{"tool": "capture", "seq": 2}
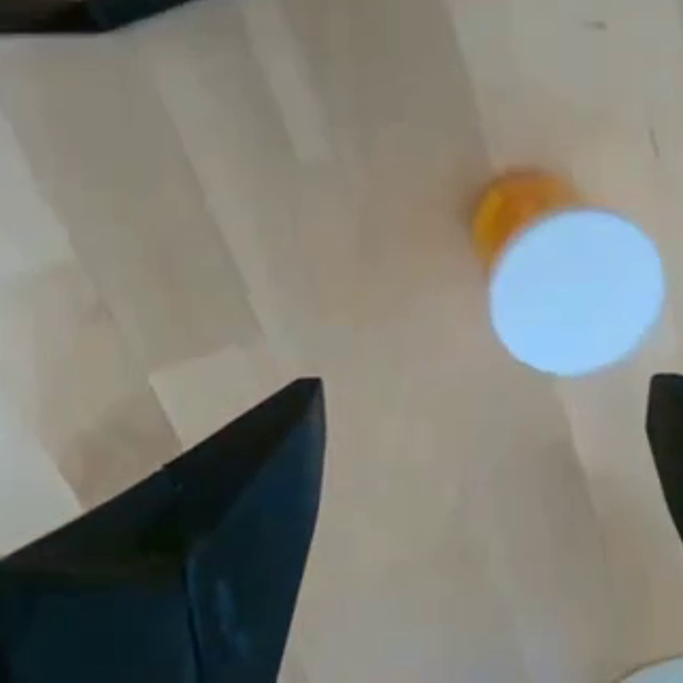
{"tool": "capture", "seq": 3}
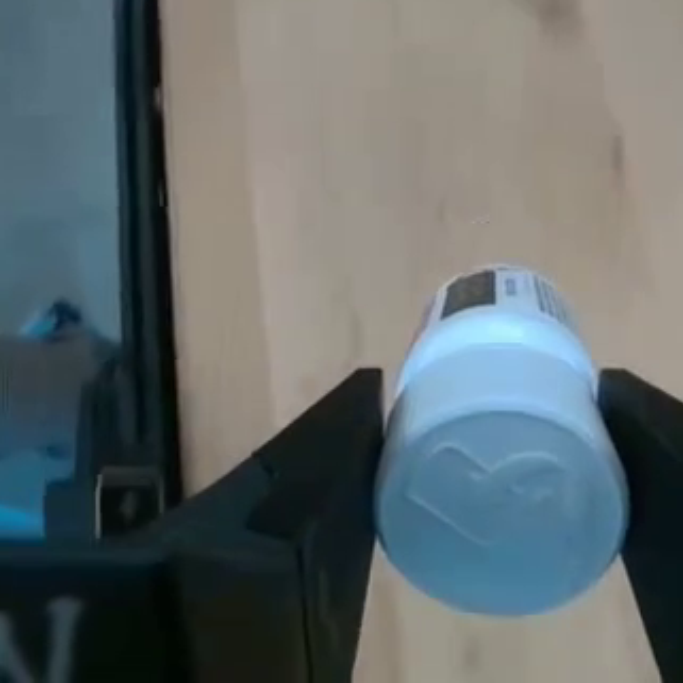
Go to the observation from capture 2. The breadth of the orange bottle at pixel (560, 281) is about 0.04 m.
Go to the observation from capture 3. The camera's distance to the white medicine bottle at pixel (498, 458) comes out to 0.08 m.
